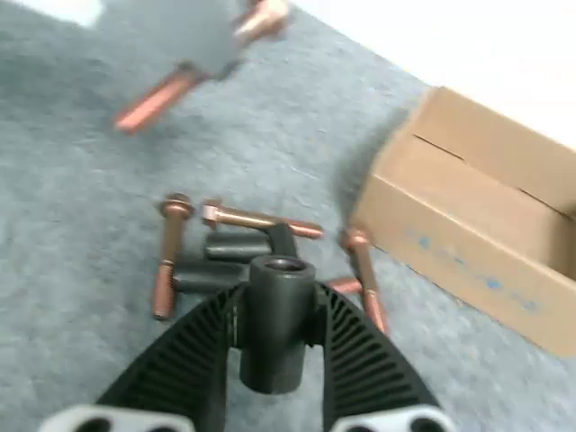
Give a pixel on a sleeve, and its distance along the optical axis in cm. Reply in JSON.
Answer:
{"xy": [274, 271], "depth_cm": 11.1}

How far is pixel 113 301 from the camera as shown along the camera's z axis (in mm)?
197

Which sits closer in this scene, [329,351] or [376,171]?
[329,351]

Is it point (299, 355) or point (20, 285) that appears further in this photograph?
point (20, 285)

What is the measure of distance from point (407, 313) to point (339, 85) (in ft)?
0.811

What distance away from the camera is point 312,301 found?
0.118m

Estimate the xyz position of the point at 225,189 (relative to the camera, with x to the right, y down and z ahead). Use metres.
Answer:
(-0.048, -0.018, 0.266)

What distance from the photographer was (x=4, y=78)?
0.288 metres

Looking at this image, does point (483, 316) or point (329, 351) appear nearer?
point (329, 351)

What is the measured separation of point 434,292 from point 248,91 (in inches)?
8.82

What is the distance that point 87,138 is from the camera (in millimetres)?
267

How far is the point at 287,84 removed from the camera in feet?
1.236

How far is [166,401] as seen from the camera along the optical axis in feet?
0.257

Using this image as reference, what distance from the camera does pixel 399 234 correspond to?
0.794 ft

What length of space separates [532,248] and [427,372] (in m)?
0.150

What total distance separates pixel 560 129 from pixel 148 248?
1.296 feet

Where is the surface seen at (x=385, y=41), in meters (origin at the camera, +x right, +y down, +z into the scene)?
(0.098, -0.198, 0.462)

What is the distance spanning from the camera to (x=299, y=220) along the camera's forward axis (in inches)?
10.42
